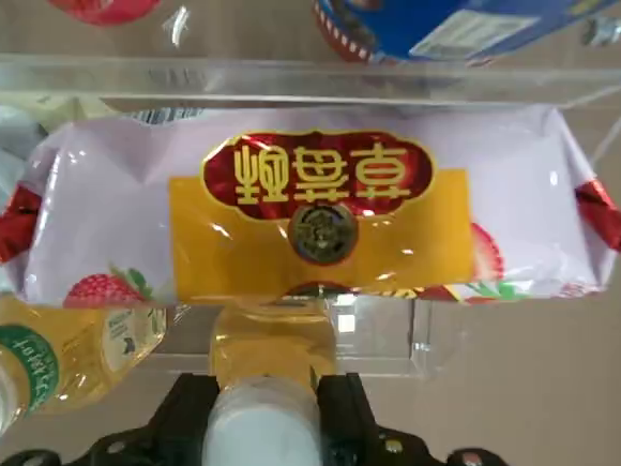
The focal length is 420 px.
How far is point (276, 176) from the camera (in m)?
0.11
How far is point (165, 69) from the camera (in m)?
0.12
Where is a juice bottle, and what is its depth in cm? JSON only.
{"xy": [270, 403], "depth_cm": 11.2}
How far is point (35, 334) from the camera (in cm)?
17.7
